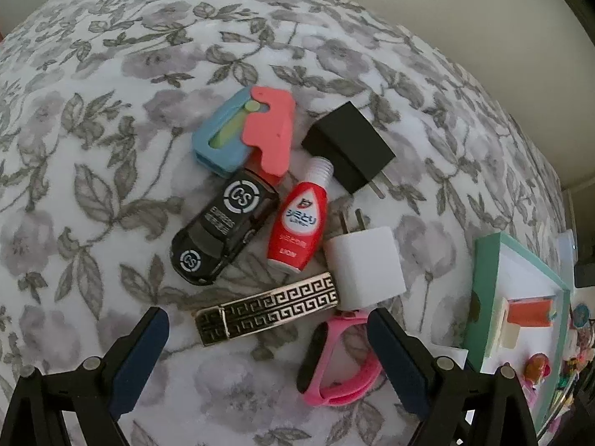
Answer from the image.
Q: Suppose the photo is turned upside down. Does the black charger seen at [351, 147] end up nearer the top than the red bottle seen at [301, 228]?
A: no
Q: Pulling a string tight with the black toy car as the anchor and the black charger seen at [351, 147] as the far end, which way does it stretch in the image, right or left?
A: right
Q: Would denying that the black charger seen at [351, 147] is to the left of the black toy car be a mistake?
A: no
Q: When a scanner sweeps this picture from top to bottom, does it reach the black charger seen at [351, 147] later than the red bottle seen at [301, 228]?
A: no
